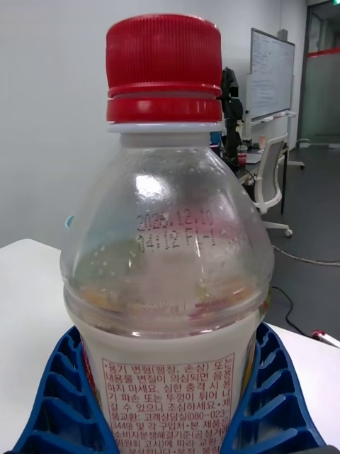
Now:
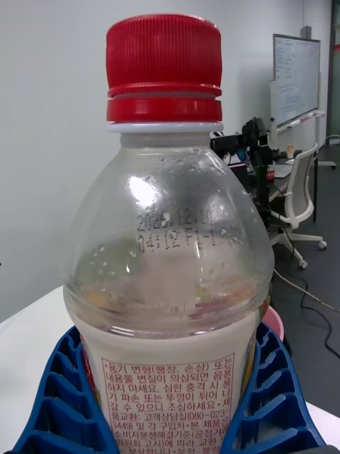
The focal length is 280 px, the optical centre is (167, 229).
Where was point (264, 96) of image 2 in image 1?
[240, 91]
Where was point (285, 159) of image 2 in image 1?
[257, 149]
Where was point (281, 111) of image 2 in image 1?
[256, 105]
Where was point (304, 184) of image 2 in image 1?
[274, 172]
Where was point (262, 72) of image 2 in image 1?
[240, 67]
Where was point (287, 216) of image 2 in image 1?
[256, 200]
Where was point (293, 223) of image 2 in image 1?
[262, 208]
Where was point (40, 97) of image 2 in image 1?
[10, 50]
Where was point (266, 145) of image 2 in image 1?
[237, 98]
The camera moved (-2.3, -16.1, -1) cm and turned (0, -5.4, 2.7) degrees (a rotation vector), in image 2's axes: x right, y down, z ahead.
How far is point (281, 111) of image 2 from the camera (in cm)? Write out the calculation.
Same point in image 1: (256, 105)
Lens distortion: small
With the camera's turn undone = (256, 105) rotated by (0, 5.4, -2.7) degrees = (280, 96)
Disparity in y = 96 − 111 = -15 px
Pixels from centre = 96 − 229 = -133 px
Depth = (focal length × move down − pixels from centre × move ahead) / disparity = (280 × (-16.1) − (-133) × (-1)) / (-15) = (-4508 − 133) / (-15) = -4641 / (-15) = 309.4 cm
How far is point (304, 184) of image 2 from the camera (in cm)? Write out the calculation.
Same point in image 1: (274, 172)
Lens distortion: small
With the camera's turn undone = (274, 172) rotated by (0, 5.4, -2.7) degrees = (302, 164)
Disparity in y = 164 − 184 = -20 px
Pixels from centre = 164 − 229 = -65 px
Depth = (focal length × move down − pixels from centre × move ahead) / disparity = (280 × (-16.1) − (-65) × (-1)) / (-20) = (-4508 − 65) / (-20) = -4573 / (-20) = 228.7 cm
